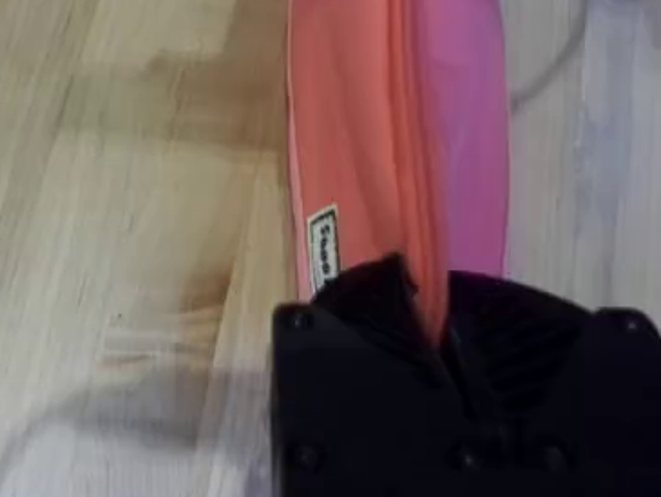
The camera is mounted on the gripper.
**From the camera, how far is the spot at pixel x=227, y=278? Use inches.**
10.9 in

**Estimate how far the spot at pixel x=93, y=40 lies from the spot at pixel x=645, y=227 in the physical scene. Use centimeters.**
26.2 cm

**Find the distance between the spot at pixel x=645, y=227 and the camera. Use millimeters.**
297 mm

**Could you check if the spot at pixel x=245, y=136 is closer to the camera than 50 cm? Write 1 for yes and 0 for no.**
1

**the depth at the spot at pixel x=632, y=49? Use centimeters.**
32.1 cm

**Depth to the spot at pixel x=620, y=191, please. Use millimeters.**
301 mm

